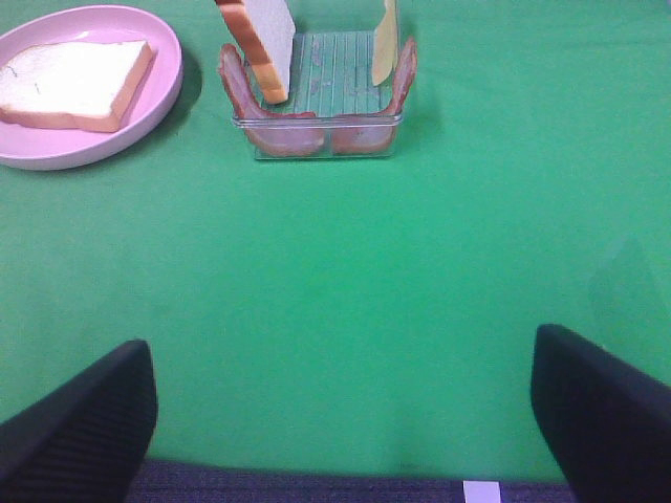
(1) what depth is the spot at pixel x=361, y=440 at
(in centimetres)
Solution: about 31.1 centimetres
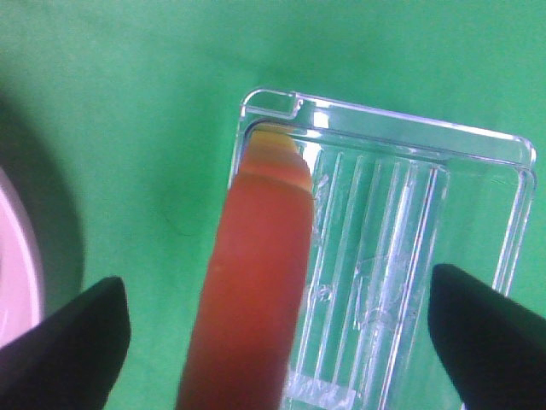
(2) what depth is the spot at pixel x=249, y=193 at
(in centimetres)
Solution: about 8.9 centimetres
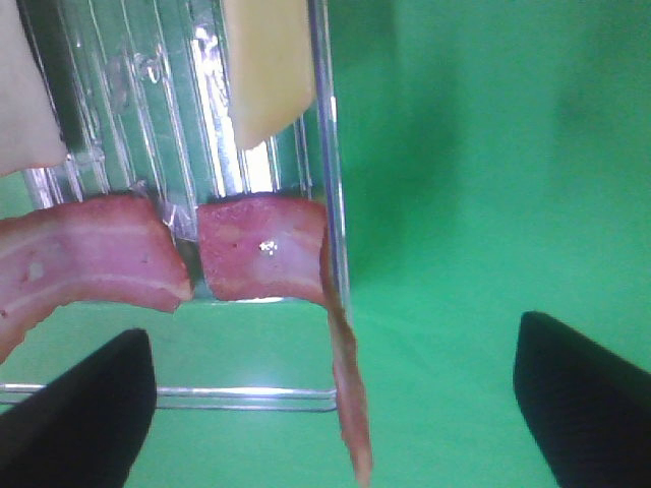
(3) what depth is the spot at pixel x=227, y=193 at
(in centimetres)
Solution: about 18.8 centimetres
